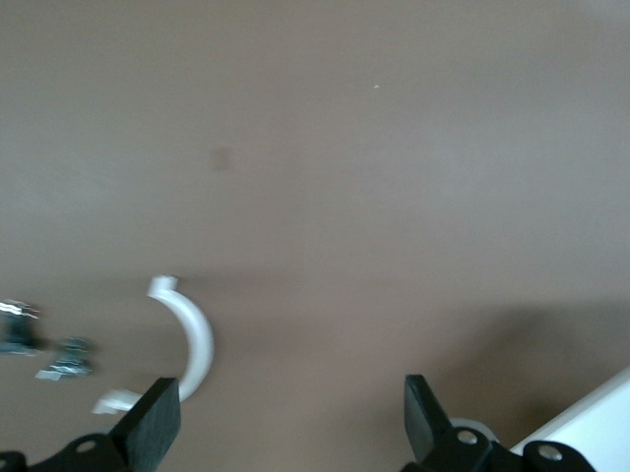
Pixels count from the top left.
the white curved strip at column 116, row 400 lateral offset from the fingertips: Left: 25 centimeters
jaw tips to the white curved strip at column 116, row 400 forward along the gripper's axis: 30 centimeters
